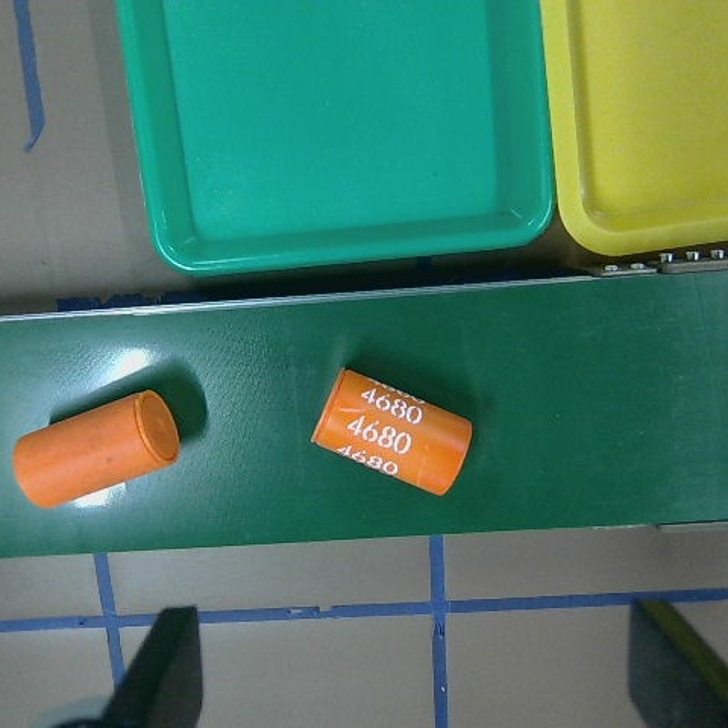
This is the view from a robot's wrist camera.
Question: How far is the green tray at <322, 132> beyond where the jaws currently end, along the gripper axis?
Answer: It's 0.306 m.

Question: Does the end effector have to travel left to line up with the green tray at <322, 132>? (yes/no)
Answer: yes

